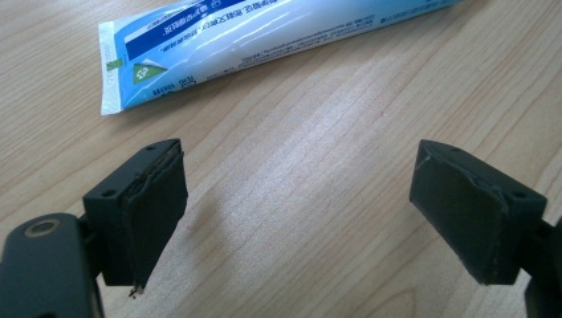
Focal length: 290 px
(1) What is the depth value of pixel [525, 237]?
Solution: 6.4 centimeters or so.
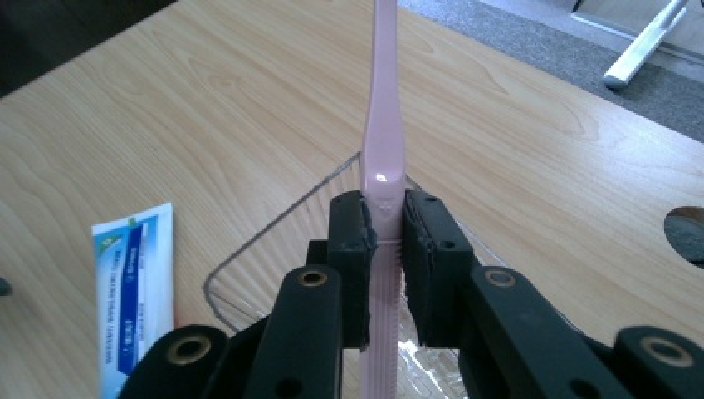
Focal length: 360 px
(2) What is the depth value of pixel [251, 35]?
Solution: 38.4 centimeters or so.
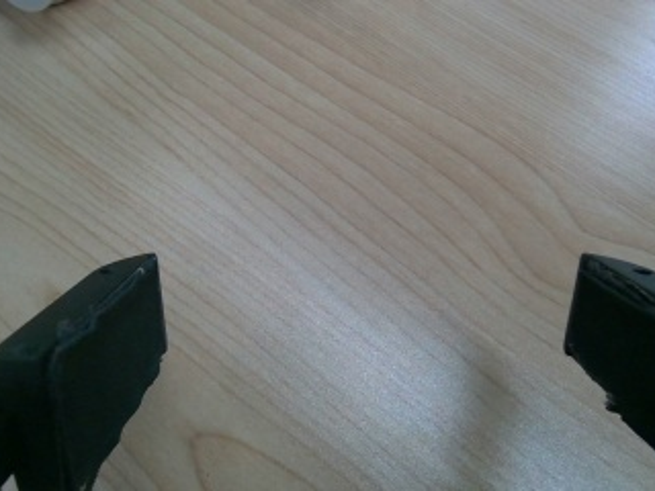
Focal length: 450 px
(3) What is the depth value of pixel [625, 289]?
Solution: 7.6 centimeters or so.
